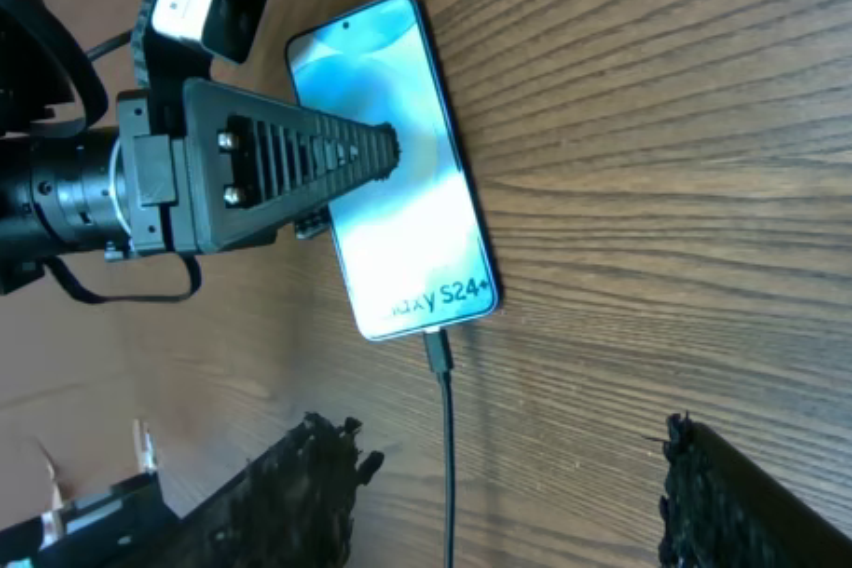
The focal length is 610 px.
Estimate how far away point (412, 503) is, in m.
0.38
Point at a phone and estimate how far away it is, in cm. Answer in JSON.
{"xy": [412, 250], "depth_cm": 30.5}
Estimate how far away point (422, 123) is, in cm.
29.3
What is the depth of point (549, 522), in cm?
29.9
